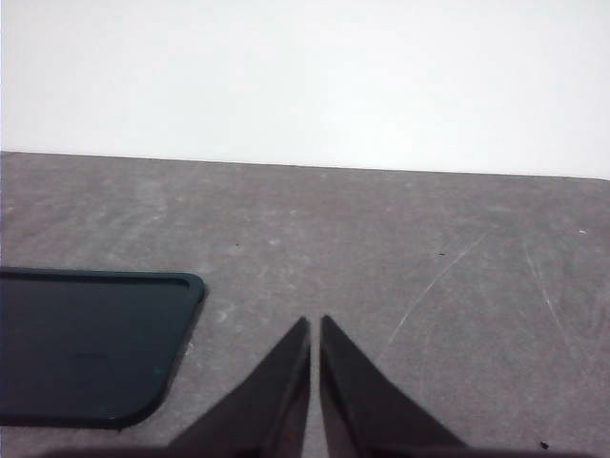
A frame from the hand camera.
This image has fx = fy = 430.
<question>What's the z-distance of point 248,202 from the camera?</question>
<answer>58.0 cm.</answer>
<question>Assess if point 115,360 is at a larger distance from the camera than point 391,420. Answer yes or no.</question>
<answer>Yes.</answer>
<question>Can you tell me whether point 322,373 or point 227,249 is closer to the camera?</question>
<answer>Point 322,373.</answer>
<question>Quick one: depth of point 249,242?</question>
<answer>47.9 cm.</answer>
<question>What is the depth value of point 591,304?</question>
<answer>40.0 cm.</answer>
